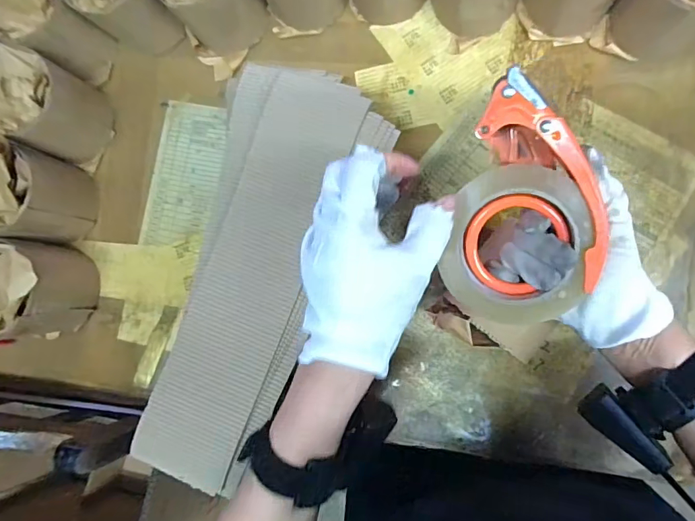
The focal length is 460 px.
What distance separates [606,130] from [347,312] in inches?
15.18

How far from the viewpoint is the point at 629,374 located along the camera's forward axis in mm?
327

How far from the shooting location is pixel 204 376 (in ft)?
1.552

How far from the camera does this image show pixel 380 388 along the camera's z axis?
0.507 meters

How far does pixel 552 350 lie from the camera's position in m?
0.464

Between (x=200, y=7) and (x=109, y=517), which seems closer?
(x=200, y=7)

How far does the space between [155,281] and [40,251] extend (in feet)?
0.401

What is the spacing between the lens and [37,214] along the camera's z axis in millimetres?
525

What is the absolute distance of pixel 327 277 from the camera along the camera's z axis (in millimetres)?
279

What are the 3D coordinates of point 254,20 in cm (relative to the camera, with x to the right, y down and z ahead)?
(-10.5, -27.6, 53.8)

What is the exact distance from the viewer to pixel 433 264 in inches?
10.90

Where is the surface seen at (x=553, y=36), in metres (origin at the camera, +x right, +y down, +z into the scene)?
(0.229, -0.248, 0.489)

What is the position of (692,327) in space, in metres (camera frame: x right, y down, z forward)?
(0.353, 0.069, 0.439)

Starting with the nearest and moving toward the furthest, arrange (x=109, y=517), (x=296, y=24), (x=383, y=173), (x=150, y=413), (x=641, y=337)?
(x=383, y=173)
(x=641, y=337)
(x=150, y=413)
(x=296, y=24)
(x=109, y=517)

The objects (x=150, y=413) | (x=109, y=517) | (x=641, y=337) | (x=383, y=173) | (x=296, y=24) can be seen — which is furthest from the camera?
(x=109, y=517)

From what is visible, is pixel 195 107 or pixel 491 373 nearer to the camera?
pixel 491 373

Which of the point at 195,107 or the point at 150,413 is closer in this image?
the point at 150,413

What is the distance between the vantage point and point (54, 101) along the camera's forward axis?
0.516m

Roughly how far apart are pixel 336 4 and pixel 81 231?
0.406 meters

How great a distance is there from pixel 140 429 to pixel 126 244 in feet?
0.736

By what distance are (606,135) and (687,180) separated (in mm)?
95

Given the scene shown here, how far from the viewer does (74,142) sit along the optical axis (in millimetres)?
562

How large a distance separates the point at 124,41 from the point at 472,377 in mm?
575
